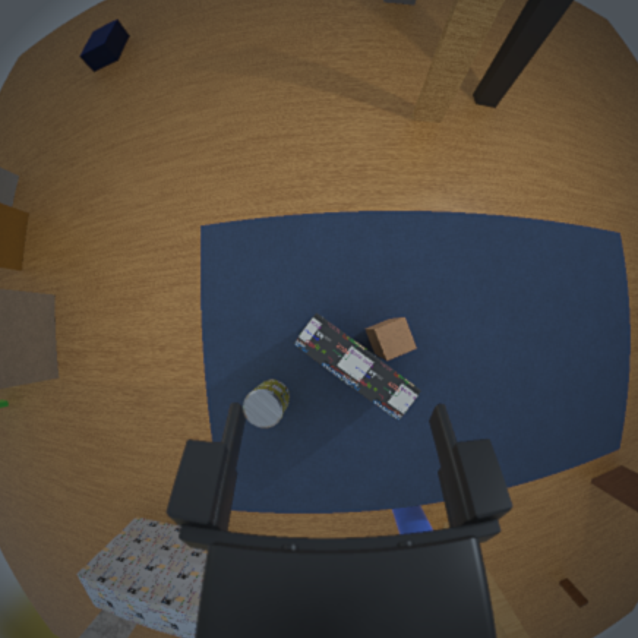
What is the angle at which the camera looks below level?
Around 87 degrees
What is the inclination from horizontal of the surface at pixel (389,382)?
Around 0 degrees
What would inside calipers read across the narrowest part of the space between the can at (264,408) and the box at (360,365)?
Around 0.099 m
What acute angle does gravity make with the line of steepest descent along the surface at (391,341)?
Around 90 degrees
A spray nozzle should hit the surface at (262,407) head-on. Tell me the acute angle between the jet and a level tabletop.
Around 90 degrees
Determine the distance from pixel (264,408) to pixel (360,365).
Around 0.195 m
